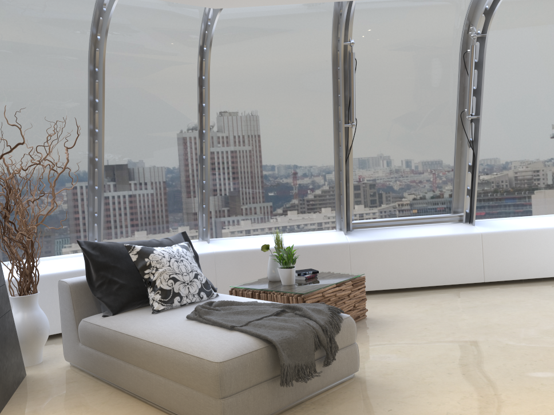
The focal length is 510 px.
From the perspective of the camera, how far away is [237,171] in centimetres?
604

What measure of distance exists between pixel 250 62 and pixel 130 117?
57.1 inches

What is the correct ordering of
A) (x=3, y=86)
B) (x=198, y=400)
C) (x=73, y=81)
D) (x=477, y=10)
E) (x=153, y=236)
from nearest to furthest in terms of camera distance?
(x=198, y=400) → (x=3, y=86) → (x=73, y=81) → (x=477, y=10) → (x=153, y=236)

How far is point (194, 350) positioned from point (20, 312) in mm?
2015

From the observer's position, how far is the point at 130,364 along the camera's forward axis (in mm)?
3275

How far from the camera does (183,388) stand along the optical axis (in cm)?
283

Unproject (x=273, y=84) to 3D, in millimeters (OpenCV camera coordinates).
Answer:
(-42, -1392, 5744)

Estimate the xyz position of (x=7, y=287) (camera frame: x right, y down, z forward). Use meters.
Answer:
(-2.45, 0.73, 4.65)

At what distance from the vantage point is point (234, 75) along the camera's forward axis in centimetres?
570

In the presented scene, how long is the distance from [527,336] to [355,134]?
9.64ft

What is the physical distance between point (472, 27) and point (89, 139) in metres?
4.22

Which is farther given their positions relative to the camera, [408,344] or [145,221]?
[145,221]

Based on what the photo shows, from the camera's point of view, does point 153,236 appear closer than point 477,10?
No

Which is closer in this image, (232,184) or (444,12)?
(444,12)

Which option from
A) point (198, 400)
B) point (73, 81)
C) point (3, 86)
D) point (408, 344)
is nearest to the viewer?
point (198, 400)

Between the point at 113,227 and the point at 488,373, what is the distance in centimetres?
403

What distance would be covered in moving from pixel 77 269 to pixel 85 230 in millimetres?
590

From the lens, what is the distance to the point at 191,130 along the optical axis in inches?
228

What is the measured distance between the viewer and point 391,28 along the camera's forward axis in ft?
18.1

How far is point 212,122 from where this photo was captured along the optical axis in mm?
5848

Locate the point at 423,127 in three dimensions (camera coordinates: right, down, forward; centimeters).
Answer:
(173, -95, 597)

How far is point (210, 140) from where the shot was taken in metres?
5.91

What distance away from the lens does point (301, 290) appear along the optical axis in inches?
168
